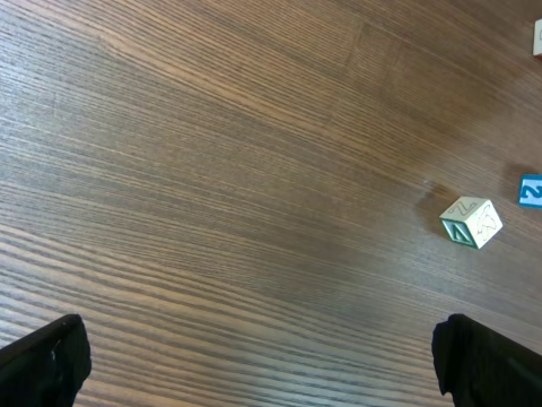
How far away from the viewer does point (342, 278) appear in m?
0.295

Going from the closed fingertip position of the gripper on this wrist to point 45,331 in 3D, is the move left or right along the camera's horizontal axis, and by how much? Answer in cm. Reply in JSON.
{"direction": "left", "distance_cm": 4.8}

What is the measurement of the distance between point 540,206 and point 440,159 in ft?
0.340

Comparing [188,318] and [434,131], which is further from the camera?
[434,131]

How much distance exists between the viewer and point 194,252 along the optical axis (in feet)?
0.841

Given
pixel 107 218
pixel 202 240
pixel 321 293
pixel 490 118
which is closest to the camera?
pixel 107 218

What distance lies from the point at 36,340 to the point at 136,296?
0.179m

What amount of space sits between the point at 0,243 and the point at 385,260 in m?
0.275

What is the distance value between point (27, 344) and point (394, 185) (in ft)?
0.910

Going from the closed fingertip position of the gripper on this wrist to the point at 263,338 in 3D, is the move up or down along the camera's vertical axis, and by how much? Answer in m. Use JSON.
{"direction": "down", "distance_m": 0.069}

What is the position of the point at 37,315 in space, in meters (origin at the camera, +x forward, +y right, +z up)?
(0.229, -0.148, -0.071)

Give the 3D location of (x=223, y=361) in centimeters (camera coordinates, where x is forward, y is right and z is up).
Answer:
(27.0, -3.6, -11.7)

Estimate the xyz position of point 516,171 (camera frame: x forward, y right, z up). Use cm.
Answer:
(34.2, 22.9, 3.0)

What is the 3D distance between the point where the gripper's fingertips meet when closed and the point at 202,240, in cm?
16.9

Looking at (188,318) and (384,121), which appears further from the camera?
(384,121)

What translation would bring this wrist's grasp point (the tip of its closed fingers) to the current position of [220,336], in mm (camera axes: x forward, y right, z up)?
(173, -35, -63)

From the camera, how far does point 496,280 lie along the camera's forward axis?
0.348 m

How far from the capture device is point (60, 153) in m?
0.224

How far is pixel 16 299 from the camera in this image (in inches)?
8.83

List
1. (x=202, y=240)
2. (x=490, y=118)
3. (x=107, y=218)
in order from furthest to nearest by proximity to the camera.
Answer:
(x=490, y=118), (x=202, y=240), (x=107, y=218)

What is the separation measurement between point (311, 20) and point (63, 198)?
0.209 m

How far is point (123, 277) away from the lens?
243mm

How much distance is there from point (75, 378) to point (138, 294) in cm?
16.5

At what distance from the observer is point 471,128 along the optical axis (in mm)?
321

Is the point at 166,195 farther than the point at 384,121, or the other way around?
the point at 384,121

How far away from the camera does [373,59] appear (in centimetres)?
28.5

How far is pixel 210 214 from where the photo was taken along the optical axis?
0.844 feet
